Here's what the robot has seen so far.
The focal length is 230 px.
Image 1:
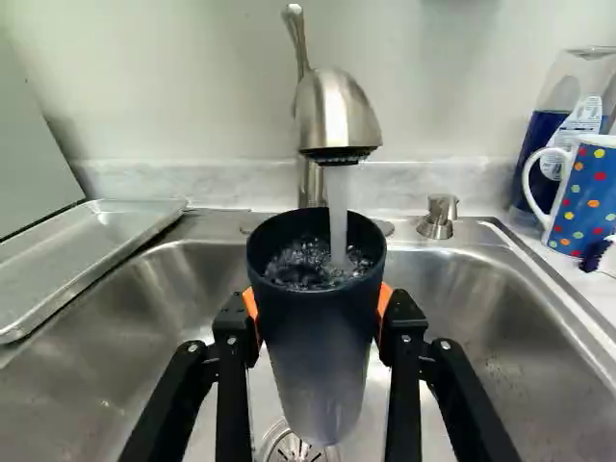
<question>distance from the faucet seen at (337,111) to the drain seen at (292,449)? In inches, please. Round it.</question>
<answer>16</answer>
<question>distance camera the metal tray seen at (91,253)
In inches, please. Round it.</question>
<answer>14</answer>
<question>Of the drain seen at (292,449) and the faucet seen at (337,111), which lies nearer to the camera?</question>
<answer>faucet</answer>
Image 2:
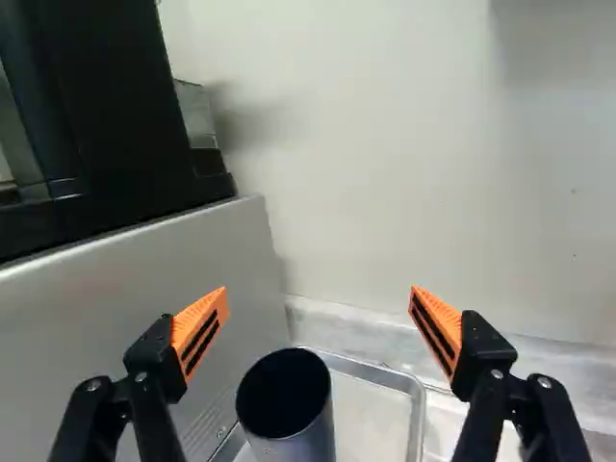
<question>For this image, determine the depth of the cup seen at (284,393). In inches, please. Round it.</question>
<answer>10</answer>
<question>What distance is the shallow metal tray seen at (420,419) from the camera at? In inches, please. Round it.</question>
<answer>12</answer>
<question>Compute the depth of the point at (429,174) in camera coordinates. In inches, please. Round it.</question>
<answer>12</answer>
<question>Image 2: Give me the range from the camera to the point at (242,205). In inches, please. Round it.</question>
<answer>12</answer>
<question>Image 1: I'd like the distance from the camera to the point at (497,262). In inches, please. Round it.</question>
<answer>12</answer>
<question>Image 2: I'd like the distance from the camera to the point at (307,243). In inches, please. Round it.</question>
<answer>17</answer>
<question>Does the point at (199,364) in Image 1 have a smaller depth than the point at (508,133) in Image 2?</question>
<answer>yes</answer>
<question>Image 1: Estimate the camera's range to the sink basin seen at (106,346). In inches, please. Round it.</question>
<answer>12</answer>
